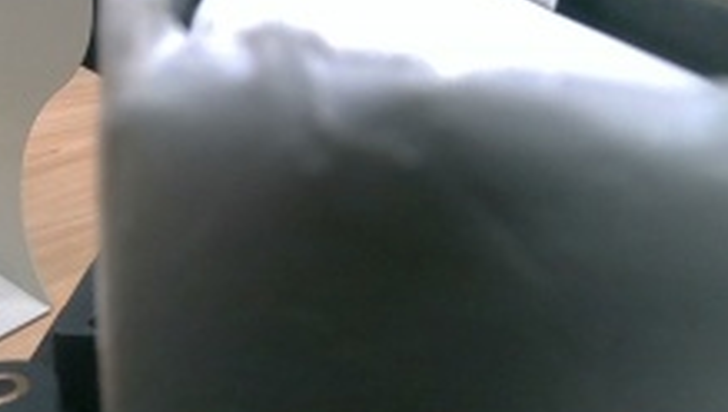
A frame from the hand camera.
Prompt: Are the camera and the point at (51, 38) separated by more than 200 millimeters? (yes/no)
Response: Yes

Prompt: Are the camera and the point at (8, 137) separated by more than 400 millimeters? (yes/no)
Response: No

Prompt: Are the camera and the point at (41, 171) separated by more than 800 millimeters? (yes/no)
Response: No

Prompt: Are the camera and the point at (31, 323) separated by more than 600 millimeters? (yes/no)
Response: No

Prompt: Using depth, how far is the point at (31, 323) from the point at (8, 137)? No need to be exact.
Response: 83 millimeters

